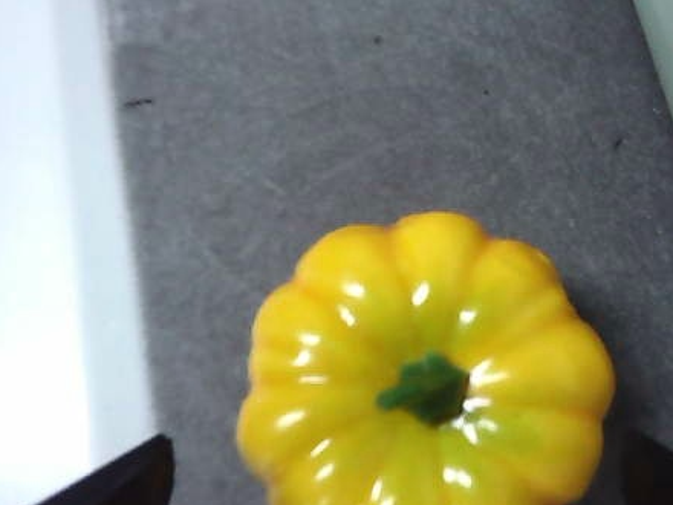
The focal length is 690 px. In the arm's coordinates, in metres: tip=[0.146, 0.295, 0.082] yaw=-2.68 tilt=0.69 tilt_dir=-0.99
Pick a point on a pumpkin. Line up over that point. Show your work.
Pumpkin: at (429, 401)
Where the gripper would land: (403, 457)
Error right in the image ≈ 0.005 m
Error up in the image ≈ 0.010 m
Image right, in the arm's axes = (cos(yaw), sin(yaw)) = (cos(-2.68), sin(-2.68)) = (-0.895, -0.445)
Image up, in the arm's axes = (-sin(yaw), cos(yaw)) = (0.445, -0.895)
Move = error right × image right + error up × image up = 0.005 × (-0.895, -0.445) + 0.010 × (0.445, -0.895) = (0.000, -0.011) m
Goal = tip + move = (0.146, 0.295) + (0.000, -0.011) = (0.146, 0.284) m
Length of the move = √(0.000² + (-0.011)²) = 0.011 m
Lined up already (within 0.02 m)? 0.011 < 0.02, so yes
